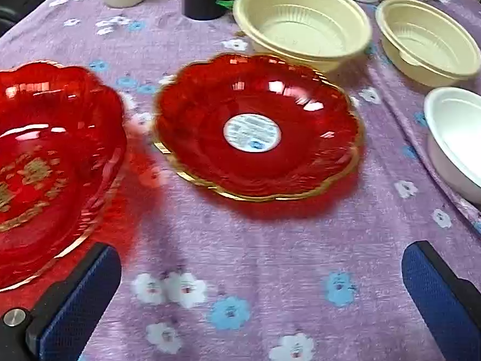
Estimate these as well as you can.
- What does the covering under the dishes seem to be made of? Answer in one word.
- Fabric
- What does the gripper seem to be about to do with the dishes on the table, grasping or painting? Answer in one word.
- Grasping
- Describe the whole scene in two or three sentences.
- Two shiny red dishes with scalloped, gold-coloured rims sit on a purple tablecloth with white and blue flowers. Cream-coloured containers and a white bowl are along the top and right of the view. The two dark blue fingers of a gripper reach in from the bottom corners.
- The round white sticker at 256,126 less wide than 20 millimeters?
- No
